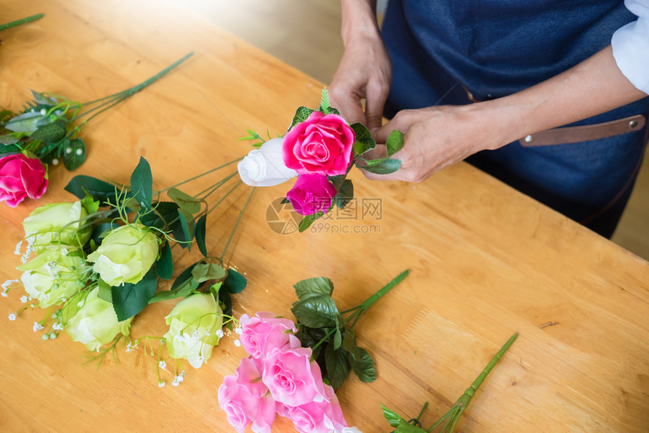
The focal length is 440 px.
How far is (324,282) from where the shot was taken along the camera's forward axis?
0.61m

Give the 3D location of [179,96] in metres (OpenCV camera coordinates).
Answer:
(-0.28, -0.23, 0.85)

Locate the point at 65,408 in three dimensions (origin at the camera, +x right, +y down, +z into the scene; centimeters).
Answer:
(-35, 26, 59)

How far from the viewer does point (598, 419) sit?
595 mm

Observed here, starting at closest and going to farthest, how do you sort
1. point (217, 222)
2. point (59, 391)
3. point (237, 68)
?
point (59, 391)
point (217, 222)
point (237, 68)

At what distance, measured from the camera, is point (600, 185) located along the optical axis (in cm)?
89

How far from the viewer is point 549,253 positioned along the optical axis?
0.71 meters

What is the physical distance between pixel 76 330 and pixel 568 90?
2.60 ft

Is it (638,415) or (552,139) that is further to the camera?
(552,139)

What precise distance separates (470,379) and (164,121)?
685 mm

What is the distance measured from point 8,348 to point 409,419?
58 centimetres

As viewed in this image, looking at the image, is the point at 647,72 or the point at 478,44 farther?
the point at 478,44

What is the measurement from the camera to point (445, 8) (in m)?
0.81

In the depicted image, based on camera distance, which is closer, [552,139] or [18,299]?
[18,299]

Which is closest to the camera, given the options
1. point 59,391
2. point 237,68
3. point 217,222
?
point 59,391

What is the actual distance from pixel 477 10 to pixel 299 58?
1288 mm

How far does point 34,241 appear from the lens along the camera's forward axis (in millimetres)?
625

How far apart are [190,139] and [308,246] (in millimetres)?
304

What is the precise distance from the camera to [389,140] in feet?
1.75

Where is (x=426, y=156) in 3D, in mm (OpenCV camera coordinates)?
(155, -91, 661)

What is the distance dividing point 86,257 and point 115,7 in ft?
2.00

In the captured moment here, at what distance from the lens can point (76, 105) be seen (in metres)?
0.82

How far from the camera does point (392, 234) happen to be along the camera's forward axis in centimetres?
73
